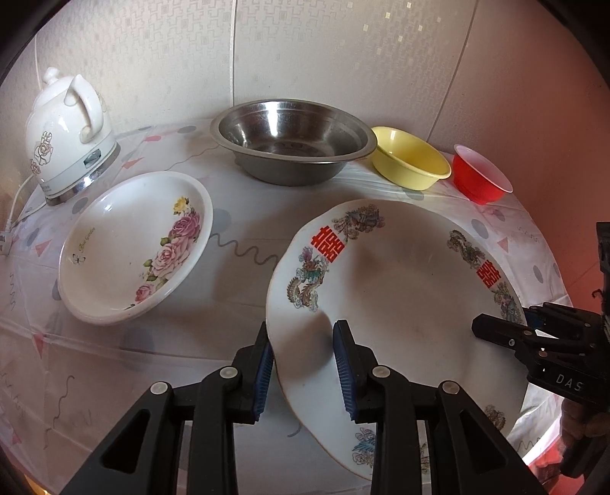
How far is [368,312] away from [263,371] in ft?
0.300

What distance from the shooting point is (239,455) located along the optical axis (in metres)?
0.098

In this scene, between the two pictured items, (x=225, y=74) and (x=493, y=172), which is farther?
(x=493, y=172)

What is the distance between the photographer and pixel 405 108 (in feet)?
1.107

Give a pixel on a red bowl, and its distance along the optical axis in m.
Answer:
(478, 178), 0.237 m

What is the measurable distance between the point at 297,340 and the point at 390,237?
112 mm

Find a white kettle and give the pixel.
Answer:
[66,129]

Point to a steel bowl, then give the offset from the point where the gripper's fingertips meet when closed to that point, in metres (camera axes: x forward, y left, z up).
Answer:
(291, 138), offset (0.143, 0.016, 0.201)

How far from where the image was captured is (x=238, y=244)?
17.8 centimetres

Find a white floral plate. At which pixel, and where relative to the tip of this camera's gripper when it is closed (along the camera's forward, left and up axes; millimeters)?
(133, 243), offset (34, 148, 54)

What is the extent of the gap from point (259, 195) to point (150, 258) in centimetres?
11.4

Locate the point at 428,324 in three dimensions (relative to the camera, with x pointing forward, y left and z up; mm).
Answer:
(152, -92, -44)

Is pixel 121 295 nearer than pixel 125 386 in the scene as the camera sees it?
No

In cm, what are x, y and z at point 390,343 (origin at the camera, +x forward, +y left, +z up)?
(14.2, -5.8, -5.1)

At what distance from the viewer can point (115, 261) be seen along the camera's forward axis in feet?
0.502

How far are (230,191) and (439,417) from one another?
0.230 meters

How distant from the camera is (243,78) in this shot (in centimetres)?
26.8

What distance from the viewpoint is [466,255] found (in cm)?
16.8

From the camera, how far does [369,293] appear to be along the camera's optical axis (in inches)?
6.31

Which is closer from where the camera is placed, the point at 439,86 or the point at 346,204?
the point at 346,204

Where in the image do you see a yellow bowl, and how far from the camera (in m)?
(410, 156), 0.284 m

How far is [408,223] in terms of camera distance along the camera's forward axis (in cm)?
17.6
